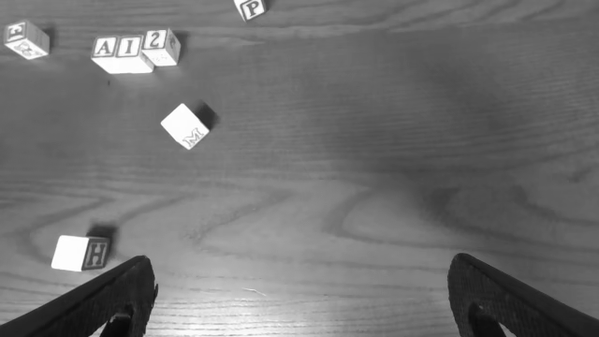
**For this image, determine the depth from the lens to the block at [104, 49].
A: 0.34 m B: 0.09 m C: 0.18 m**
A

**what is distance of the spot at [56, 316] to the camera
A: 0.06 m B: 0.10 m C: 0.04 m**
A

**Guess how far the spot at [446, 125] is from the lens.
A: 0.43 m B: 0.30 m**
B

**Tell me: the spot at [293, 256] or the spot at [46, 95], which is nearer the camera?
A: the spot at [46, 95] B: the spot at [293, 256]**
B

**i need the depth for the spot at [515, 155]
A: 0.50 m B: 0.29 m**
B

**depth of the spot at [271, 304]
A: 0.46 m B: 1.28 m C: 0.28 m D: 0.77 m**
C

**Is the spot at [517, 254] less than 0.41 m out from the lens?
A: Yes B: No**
A

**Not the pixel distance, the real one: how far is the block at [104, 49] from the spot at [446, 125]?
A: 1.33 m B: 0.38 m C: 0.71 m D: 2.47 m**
B

